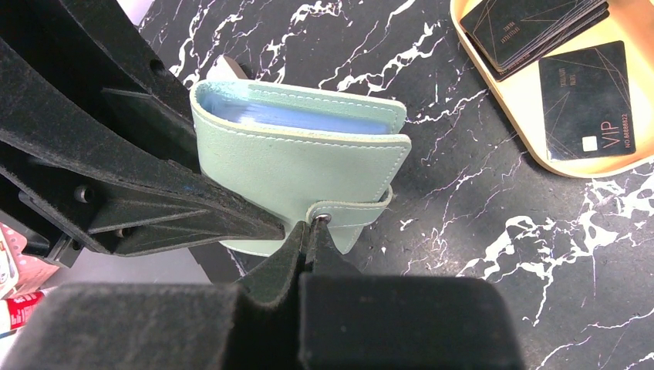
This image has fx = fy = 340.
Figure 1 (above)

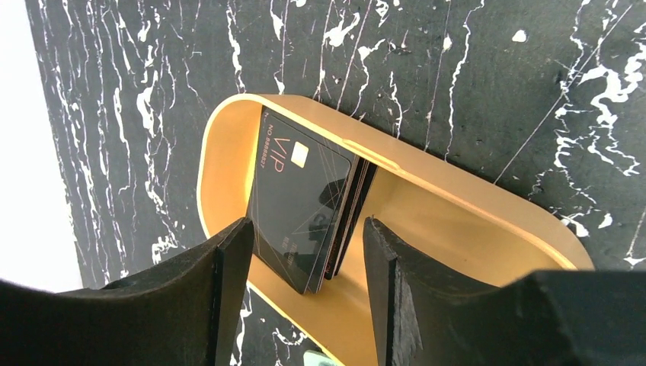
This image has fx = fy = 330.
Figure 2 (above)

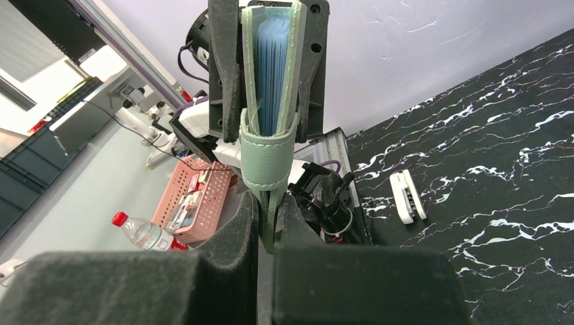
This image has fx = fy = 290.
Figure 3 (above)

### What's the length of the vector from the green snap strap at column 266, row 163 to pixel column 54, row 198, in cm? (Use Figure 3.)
about 248.2 cm

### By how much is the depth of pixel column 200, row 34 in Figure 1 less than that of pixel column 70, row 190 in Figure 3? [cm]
164.5 cm

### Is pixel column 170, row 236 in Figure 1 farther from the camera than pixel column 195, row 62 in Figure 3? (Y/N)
N

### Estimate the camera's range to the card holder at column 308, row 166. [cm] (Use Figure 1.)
about 11.9 cm

